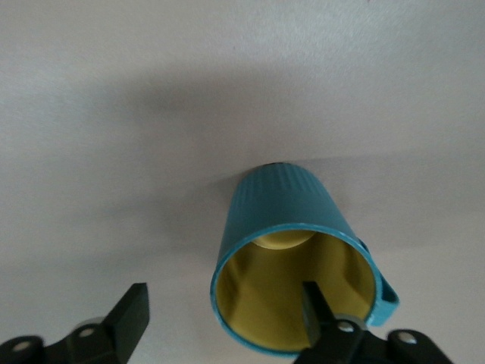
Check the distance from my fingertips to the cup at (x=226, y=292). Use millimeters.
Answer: About 5 mm from the cup at (x=226, y=292).
